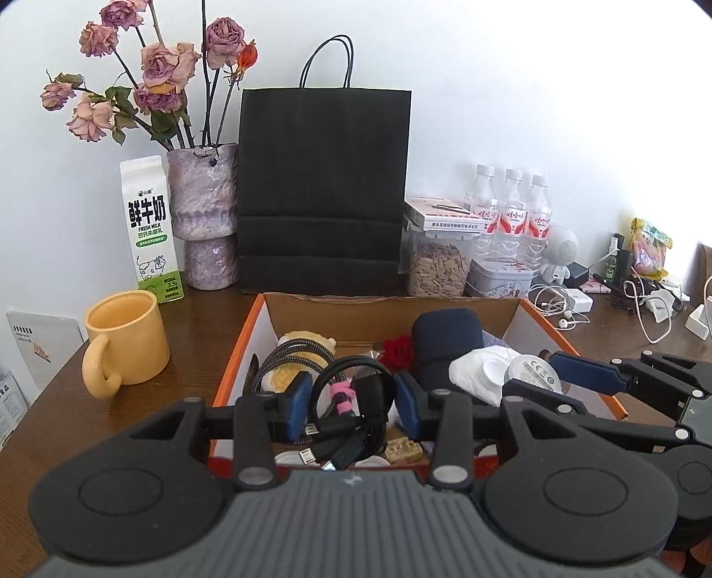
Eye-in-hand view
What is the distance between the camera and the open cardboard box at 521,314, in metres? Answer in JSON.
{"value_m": 0.385}

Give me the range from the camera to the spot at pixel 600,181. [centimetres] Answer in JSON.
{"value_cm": 56.4}

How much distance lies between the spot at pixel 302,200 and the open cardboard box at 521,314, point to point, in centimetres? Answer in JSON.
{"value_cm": 34.7}

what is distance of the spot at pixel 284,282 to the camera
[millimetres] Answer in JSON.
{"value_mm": 527}

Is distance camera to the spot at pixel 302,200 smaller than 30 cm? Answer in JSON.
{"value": false}

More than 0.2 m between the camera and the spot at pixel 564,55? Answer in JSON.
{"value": true}

